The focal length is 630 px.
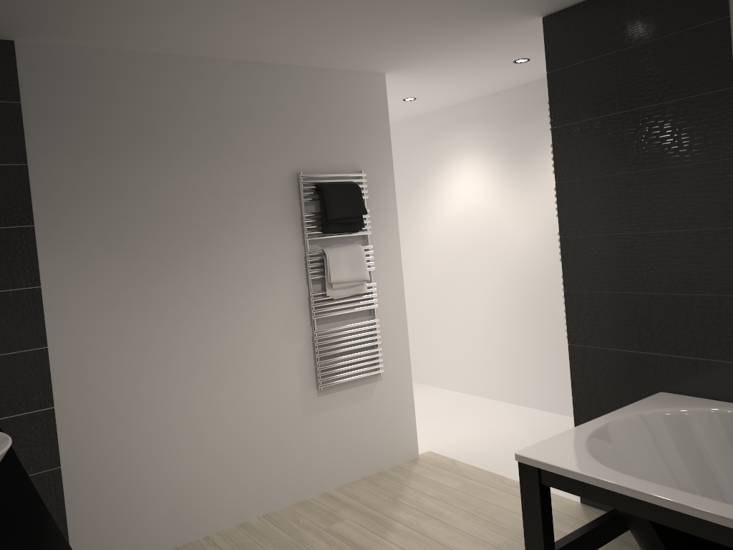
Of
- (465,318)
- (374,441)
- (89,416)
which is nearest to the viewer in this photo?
(89,416)

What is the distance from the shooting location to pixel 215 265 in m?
3.40

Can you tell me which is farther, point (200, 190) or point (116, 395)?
point (200, 190)

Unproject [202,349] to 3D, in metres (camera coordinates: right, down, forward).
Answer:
(-0.87, 0.50, 3.35)

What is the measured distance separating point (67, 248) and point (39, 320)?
0.35 meters

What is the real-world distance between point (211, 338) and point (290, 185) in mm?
977

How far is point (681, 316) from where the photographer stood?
2788 millimetres

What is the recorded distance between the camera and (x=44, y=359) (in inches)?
114

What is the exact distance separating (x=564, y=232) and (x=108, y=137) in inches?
91.3

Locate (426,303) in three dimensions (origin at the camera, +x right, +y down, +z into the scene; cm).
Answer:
(56, 46, 599)

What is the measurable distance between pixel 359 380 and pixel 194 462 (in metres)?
1.10

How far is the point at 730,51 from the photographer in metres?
2.52

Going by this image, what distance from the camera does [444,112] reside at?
555 cm

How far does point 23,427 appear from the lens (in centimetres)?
285

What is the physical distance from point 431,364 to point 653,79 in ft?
12.3

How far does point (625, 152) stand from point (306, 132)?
1.77 metres

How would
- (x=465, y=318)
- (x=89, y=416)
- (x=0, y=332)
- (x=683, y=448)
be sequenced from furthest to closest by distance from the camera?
1. (x=465, y=318)
2. (x=89, y=416)
3. (x=0, y=332)
4. (x=683, y=448)

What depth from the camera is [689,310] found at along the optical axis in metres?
2.76

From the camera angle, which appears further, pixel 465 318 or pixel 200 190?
pixel 465 318

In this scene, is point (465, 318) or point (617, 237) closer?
point (617, 237)

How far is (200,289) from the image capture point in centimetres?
335

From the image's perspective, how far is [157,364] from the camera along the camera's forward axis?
10.5 ft

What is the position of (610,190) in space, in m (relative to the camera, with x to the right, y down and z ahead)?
(1.16, -0.30, 3.01)
